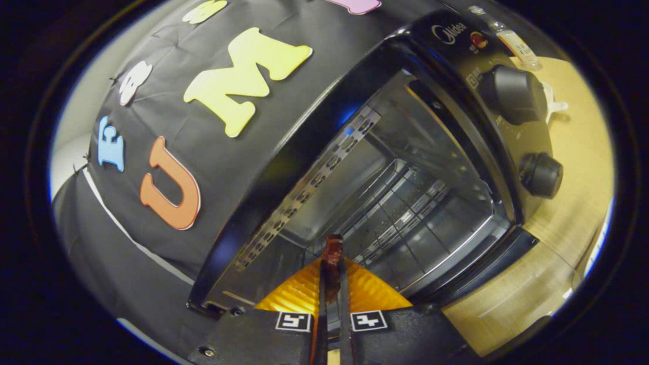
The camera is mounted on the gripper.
What's the depth of the point at (489, 128) in this frame?
Answer:
I'd say 5.9 centimeters.
please estimate depth for the point at (363, 179)
Answer:
I'd estimate 29.6 centimeters.
How far does the point at (261, 54) lie from the point of view of this shot?
Answer:
38.7 centimeters or so.
What's the depth of the point at (230, 164) in this frame?
Answer:
Approximately 46.4 centimeters.
